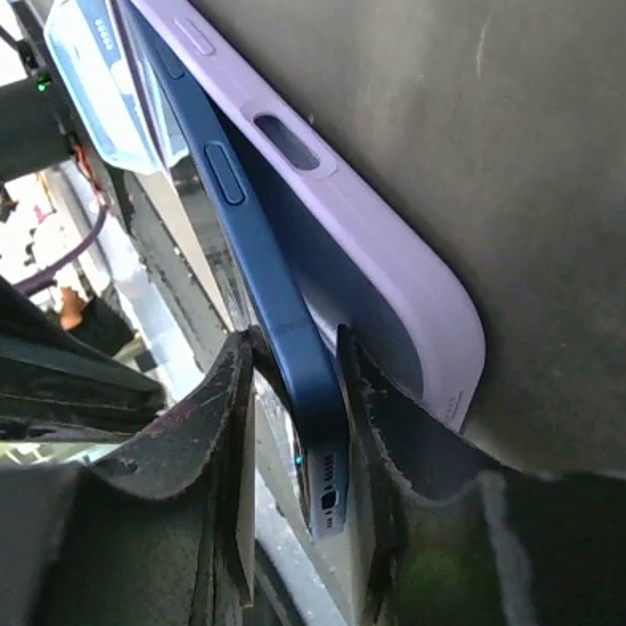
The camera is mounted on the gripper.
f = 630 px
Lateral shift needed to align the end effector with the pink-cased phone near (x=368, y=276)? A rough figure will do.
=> right by 0.01 m
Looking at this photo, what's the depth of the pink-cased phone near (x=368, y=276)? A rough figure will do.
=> 0.10 m
